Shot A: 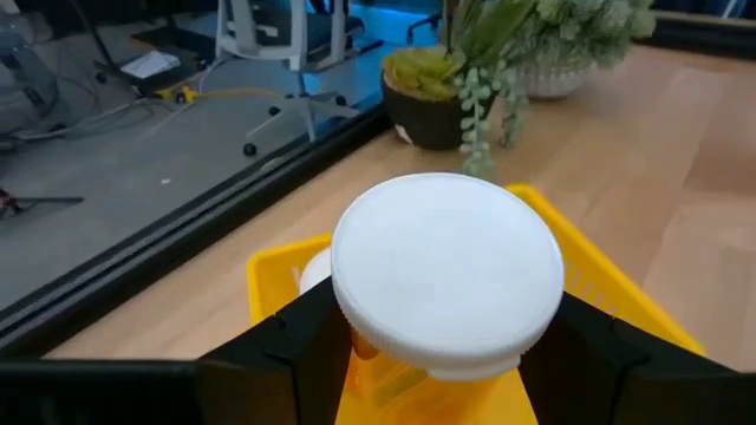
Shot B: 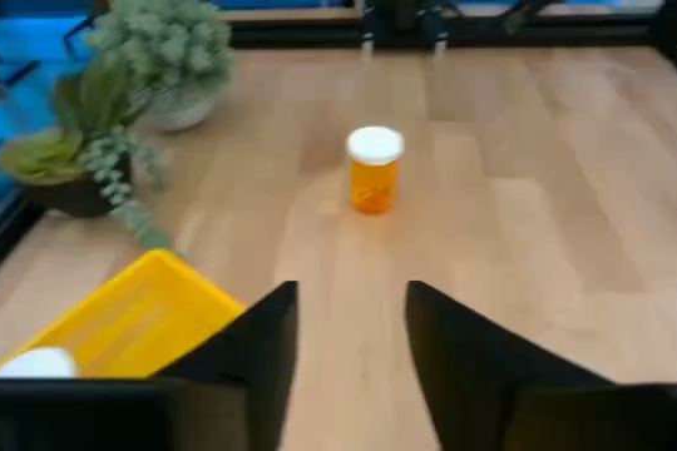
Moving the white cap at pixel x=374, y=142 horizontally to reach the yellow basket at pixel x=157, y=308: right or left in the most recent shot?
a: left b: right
a: left
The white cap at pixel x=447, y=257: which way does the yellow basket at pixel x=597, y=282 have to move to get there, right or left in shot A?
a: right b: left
b: left
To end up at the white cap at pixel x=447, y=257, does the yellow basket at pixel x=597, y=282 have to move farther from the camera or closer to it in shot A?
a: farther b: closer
b: closer
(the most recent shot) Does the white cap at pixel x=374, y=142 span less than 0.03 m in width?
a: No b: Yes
a: No
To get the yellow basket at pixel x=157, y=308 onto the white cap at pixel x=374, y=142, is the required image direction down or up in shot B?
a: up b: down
a: up
